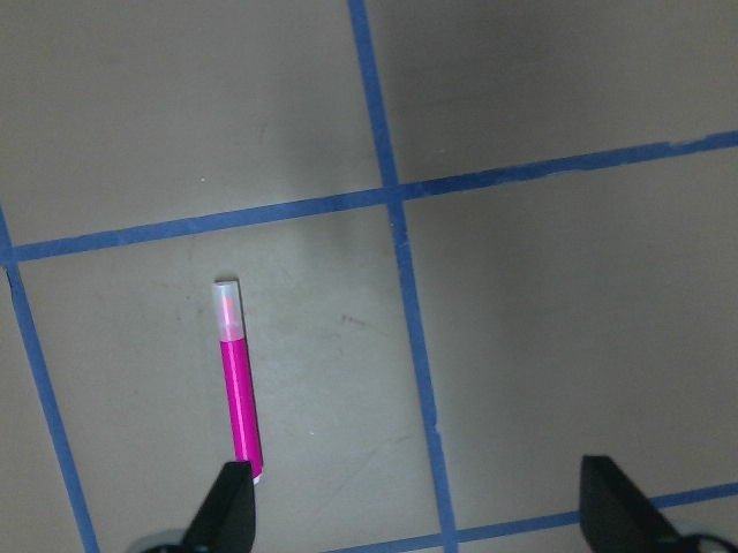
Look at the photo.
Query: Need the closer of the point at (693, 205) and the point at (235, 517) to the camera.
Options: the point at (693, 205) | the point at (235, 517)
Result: the point at (235, 517)
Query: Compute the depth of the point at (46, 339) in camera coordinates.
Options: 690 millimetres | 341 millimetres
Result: 341 millimetres
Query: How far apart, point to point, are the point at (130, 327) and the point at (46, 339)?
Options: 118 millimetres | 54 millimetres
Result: 54 millimetres
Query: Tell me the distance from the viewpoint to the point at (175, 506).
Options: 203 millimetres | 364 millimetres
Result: 364 millimetres
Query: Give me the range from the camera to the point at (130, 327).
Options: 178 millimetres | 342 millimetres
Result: 342 millimetres
